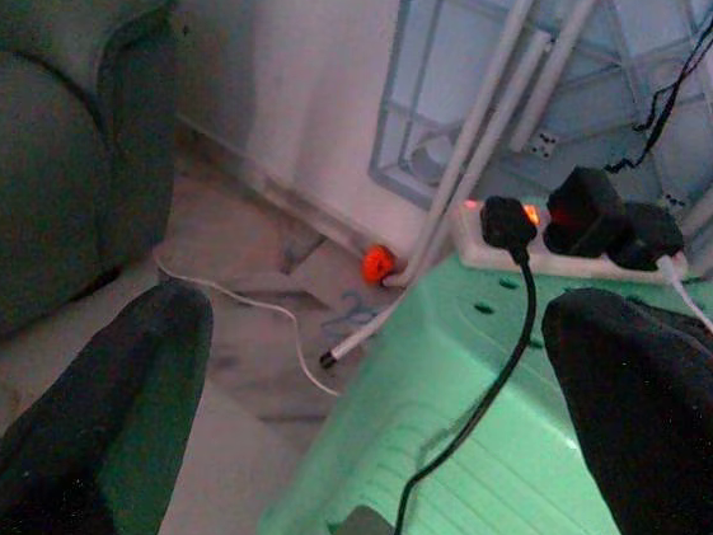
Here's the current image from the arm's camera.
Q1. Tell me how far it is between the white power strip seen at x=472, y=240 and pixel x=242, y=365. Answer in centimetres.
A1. 69.2 cm

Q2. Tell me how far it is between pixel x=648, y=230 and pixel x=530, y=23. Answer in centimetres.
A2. 41.4 cm

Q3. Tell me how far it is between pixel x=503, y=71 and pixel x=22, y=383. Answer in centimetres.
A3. 92.7 cm

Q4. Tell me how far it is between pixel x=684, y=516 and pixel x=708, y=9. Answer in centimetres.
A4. 73.2 cm

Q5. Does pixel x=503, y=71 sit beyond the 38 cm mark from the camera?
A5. yes

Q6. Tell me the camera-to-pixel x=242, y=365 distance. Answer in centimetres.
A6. 97.6 cm

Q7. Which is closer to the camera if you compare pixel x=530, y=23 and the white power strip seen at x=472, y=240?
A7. the white power strip seen at x=472, y=240

